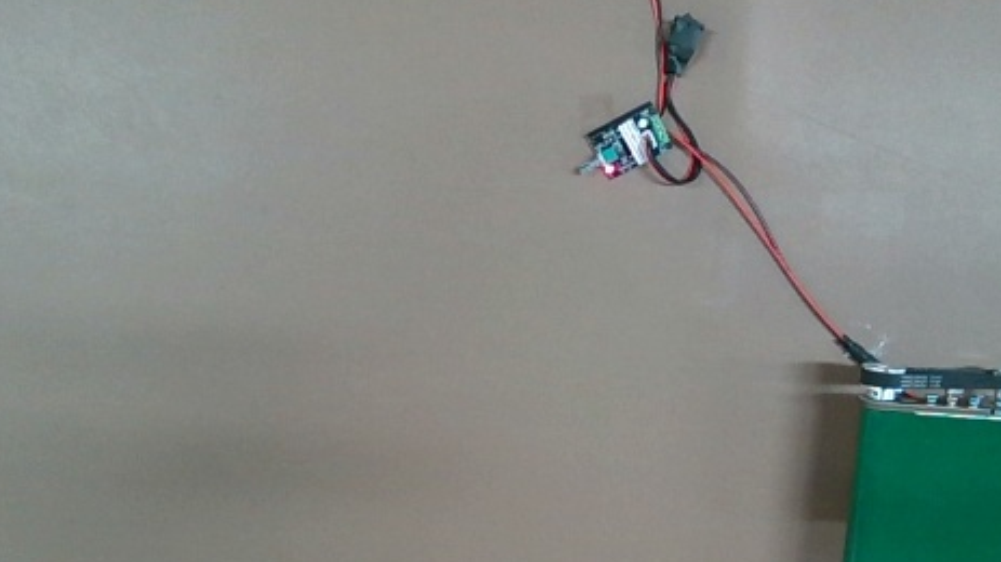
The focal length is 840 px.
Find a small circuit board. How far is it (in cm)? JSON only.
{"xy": [628, 141], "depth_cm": 56.5}
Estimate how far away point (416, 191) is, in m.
0.576
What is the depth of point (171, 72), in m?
0.559
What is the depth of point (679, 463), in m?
0.607
